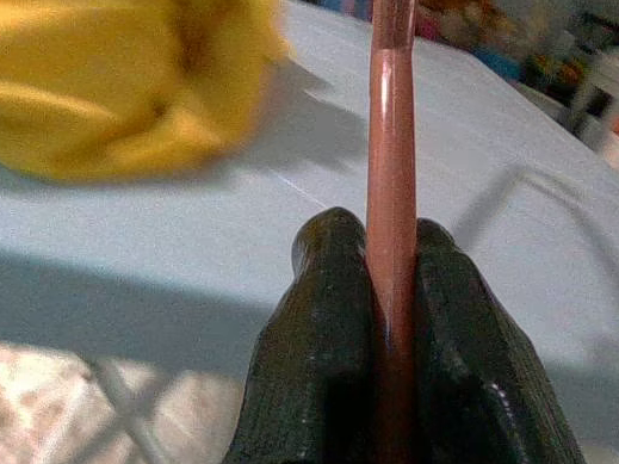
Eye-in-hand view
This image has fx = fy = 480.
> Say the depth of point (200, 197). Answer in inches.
approx. 7.0 in
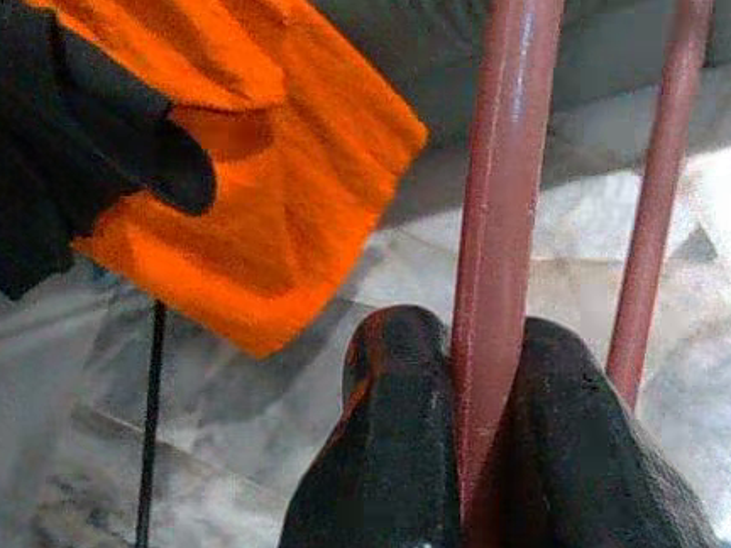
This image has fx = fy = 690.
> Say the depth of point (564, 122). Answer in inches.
approx. 39.7 in
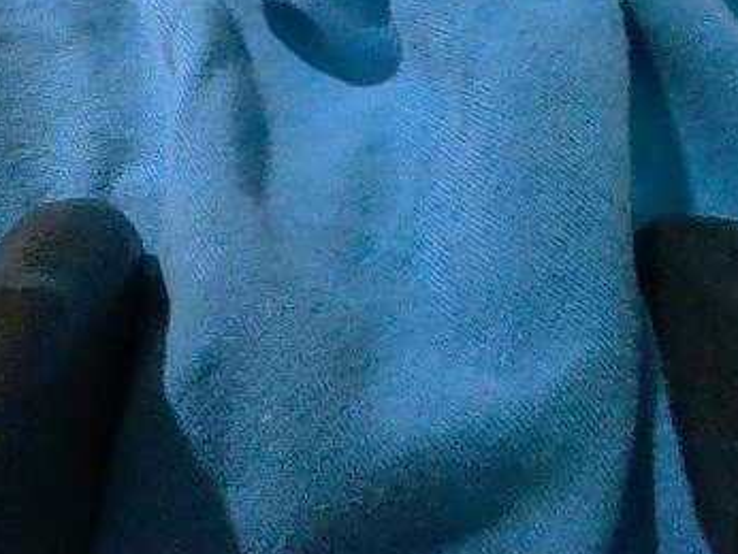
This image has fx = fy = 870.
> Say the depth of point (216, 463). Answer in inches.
approx. 3.2 in
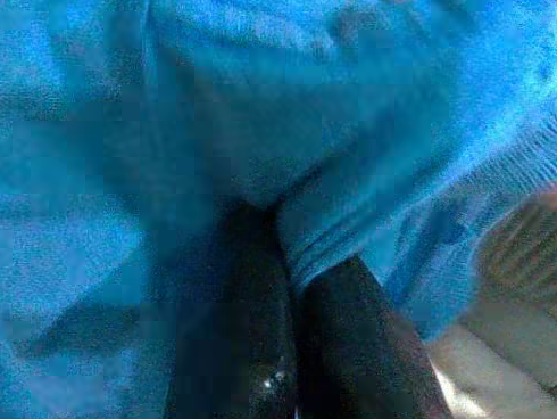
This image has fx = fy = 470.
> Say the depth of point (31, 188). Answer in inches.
approx. 3.5 in
